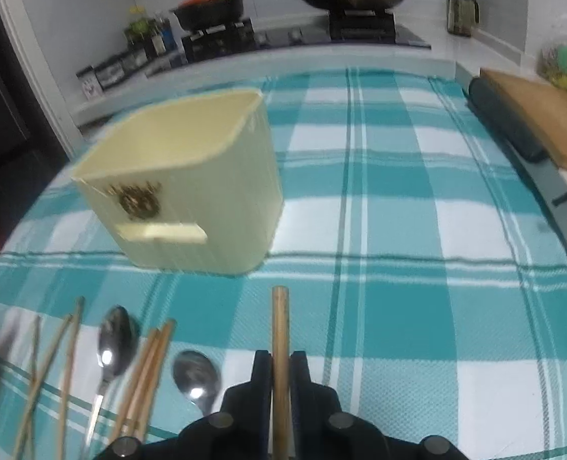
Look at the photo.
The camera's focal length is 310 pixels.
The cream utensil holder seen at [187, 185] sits 8.0in from the camera.
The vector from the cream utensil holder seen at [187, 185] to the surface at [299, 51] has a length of 22.9in.
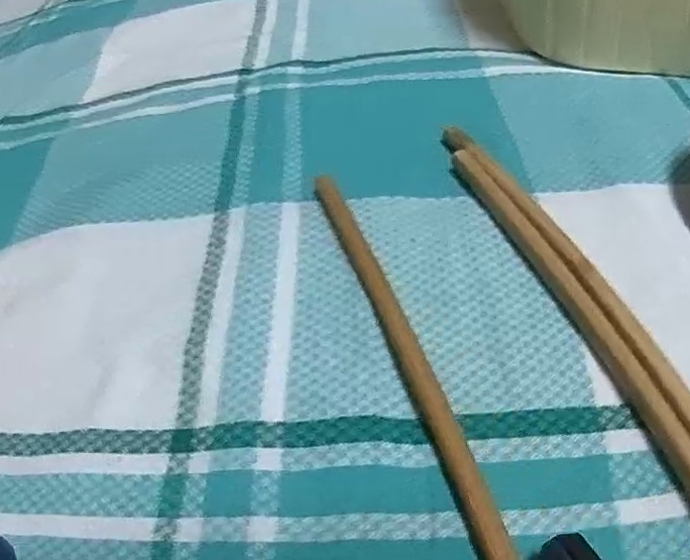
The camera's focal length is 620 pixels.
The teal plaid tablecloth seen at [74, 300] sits 6.7in from the camera.
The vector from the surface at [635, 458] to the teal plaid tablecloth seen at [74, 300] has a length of 6.0in.
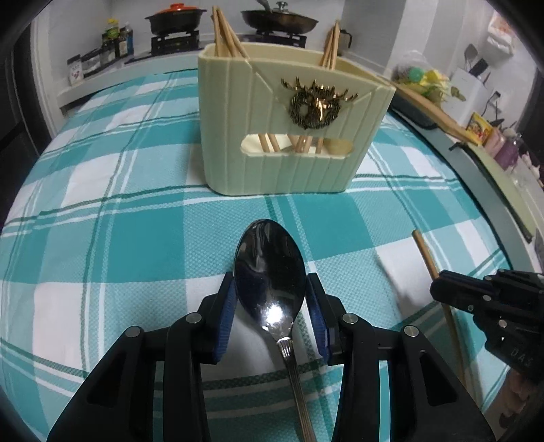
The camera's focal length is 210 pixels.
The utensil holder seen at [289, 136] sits 6.2in from the camera.
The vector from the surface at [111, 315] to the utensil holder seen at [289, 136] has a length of 7.8in.
